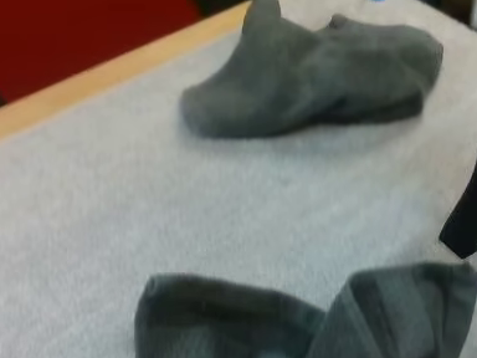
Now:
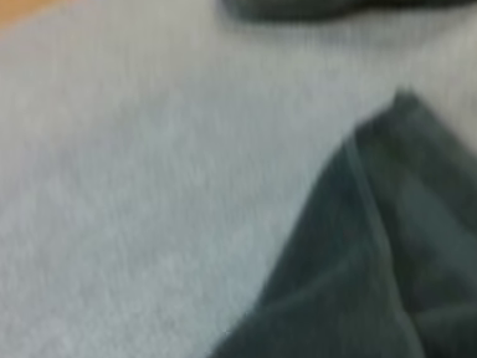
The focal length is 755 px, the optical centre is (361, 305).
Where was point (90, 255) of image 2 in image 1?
[55, 351]
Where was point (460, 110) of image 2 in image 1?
[401, 209]
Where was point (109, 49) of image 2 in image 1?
[79, 165]
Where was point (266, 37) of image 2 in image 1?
[223, 152]
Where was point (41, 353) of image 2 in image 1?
out of view
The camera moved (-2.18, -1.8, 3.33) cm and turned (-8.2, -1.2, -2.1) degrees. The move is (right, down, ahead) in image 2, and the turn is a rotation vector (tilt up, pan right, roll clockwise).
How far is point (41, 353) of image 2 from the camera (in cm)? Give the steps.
Match in image 1: out of view, so can't triangulate
Depth by eye ≈ 44.4 cm
